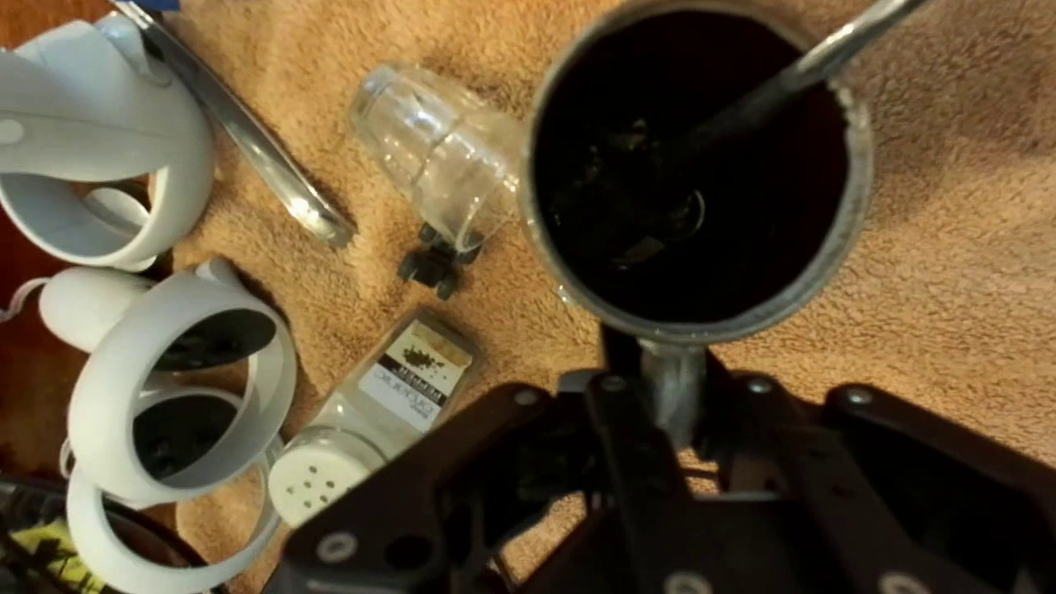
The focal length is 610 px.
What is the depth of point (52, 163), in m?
0.21
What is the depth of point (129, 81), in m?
0.22
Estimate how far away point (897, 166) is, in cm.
22.1
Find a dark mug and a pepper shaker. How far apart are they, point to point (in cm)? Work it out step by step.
Dark mug: pixel (858, 176), depth: about 12.2 cm
Pepper shaker: pixel (388, 404), depth: about 21.2 cm
Difference in the image plane: about 13.2 cm
Depth difference = 21.2 - 12.2 = 9.0 cm
Total distance = sqrt(difference in the image plane^2 + depth difference^2) = sqrt(13.2^2 + 9.0^2) = 16.0 cm
